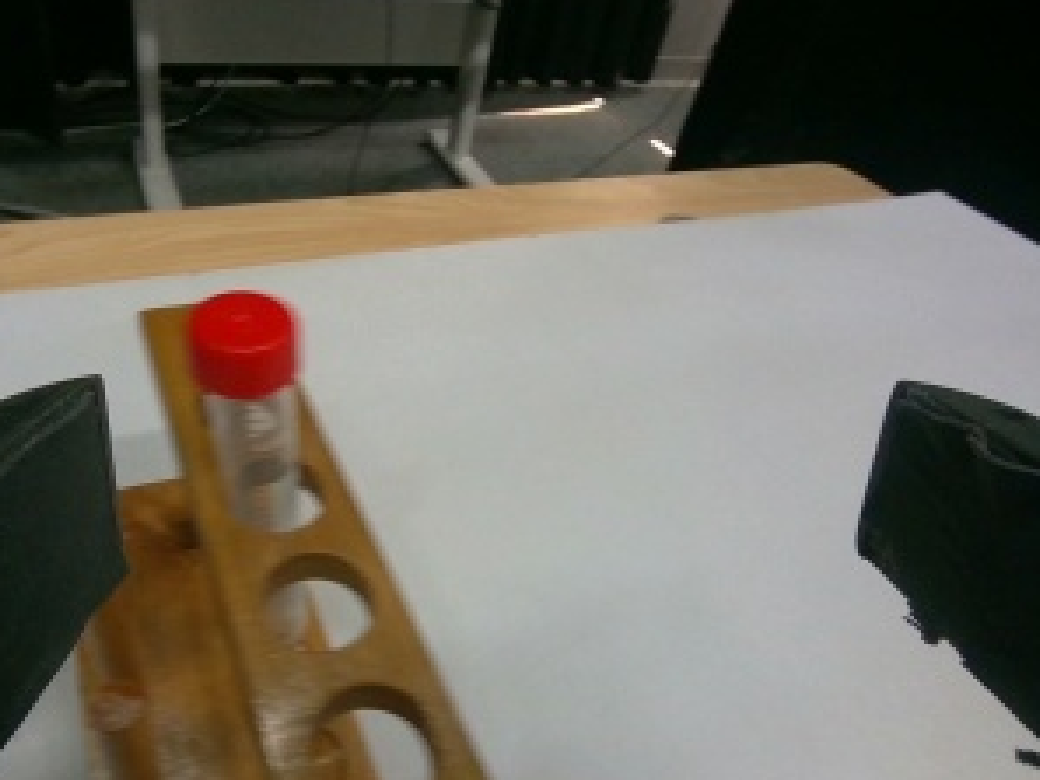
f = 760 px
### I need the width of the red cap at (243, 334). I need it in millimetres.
19 mm.

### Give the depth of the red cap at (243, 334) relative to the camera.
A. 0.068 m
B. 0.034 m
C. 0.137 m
C.

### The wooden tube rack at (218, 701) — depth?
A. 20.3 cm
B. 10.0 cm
A.

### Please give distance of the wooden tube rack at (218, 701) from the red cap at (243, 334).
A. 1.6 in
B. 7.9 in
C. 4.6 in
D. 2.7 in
C.

